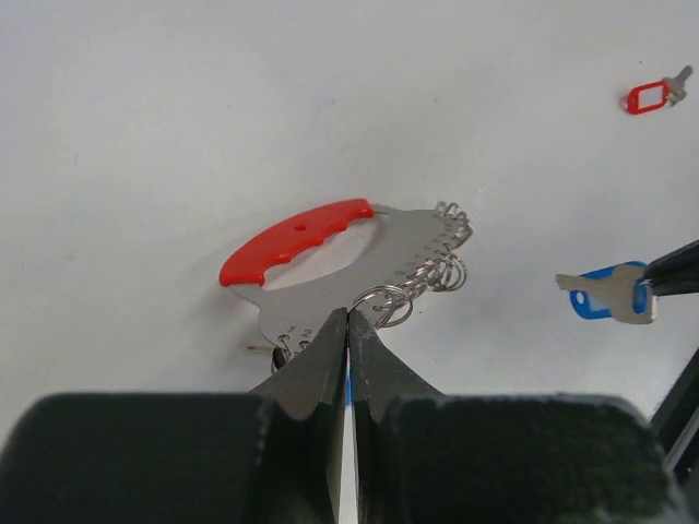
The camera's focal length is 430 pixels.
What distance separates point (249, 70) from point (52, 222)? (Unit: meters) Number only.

0.151

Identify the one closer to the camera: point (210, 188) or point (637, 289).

point (637, 289)

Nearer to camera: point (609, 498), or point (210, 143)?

point (609, 498)

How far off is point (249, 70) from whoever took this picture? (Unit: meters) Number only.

0.281

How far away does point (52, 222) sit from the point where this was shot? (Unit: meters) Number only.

0.228

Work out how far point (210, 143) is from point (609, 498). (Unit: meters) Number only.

0.270

